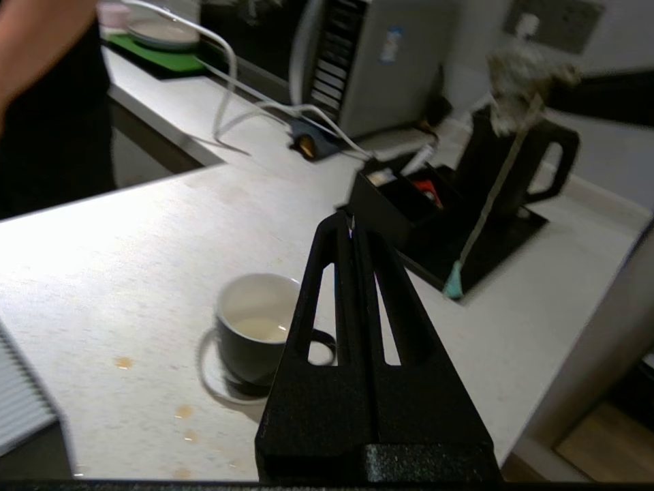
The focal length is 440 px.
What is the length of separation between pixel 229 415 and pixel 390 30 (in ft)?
2.346

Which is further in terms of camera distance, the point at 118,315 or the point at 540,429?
the point at 540,429

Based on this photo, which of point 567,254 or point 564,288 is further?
point 567,254

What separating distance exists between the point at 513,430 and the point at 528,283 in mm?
276

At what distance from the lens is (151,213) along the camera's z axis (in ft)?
2.010

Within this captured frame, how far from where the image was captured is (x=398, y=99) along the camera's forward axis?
0.974 meters

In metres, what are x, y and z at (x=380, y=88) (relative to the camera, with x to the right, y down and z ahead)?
(0.107, -0.314, 0.894)

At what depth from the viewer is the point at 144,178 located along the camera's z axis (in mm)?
1020

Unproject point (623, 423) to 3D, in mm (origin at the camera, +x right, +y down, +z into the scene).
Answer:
(946, 570, 1439)

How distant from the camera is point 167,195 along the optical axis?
2.148 ft

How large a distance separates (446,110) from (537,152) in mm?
420

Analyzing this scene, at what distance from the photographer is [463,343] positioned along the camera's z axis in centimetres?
54.9

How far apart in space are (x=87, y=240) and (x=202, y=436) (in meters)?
0.299

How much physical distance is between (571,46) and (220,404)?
3.022 ft

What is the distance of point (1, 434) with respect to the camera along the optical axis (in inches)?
8.11

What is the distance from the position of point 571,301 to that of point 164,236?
58.7cm

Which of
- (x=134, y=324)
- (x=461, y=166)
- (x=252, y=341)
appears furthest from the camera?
(x=461, y=166)

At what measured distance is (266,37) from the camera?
3.086ft

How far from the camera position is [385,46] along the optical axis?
832mm

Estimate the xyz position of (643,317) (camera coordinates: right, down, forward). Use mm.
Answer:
(681, 155, 973)

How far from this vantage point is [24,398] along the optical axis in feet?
0.730

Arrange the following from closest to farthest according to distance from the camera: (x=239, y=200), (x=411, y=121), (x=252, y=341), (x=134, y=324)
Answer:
(x=252, y=341), (x=134, y=324), (x=239, y=200), (x=411, y=121)

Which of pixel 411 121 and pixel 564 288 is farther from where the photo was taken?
pixel 411 121
